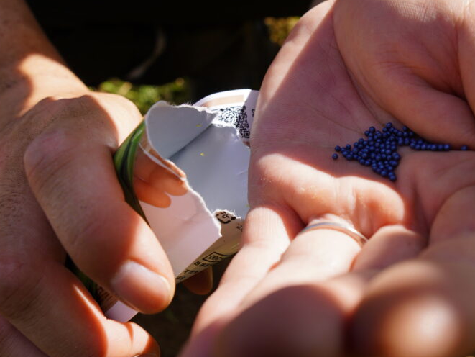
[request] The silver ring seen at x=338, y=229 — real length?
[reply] 0.019 m
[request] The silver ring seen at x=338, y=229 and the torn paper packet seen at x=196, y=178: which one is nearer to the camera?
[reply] The silver ring
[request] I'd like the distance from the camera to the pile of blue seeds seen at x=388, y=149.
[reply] 0.250 m
